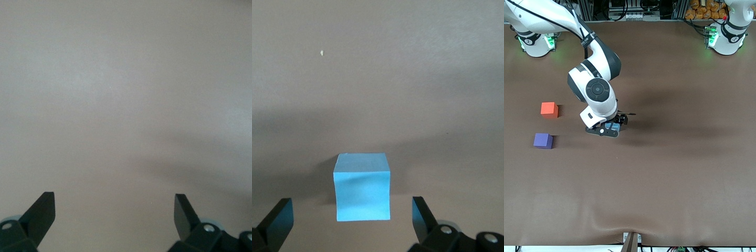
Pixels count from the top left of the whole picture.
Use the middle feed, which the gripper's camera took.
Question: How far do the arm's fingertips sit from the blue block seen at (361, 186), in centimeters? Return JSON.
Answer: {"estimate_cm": 4.7}

